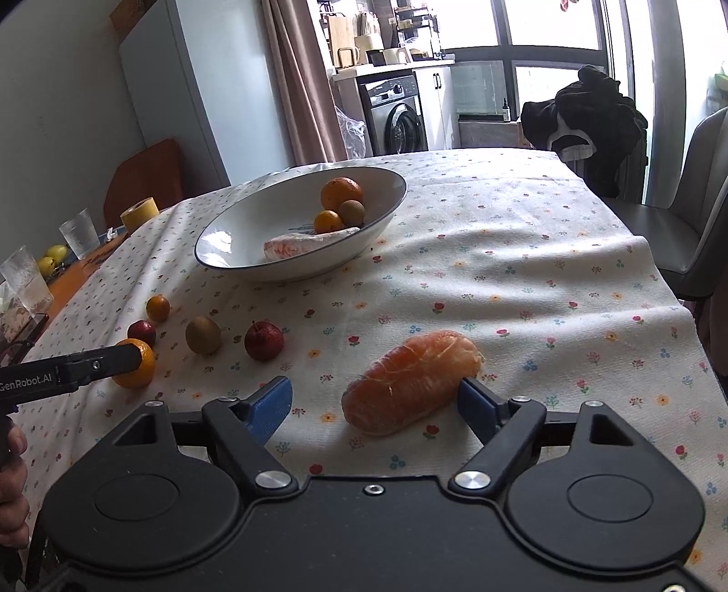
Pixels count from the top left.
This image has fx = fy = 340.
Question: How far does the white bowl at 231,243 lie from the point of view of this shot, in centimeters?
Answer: Somewhere near 32.8 centimeters.

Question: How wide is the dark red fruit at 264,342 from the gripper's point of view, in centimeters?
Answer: 2.5 centimeters

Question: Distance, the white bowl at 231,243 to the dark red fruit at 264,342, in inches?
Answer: It comes to 6.7 inches.

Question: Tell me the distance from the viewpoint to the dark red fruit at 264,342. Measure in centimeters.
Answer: 20.3 centimeters, roughly.

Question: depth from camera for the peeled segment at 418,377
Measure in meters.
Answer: Roughly 0.137 meters from the viewpoint.

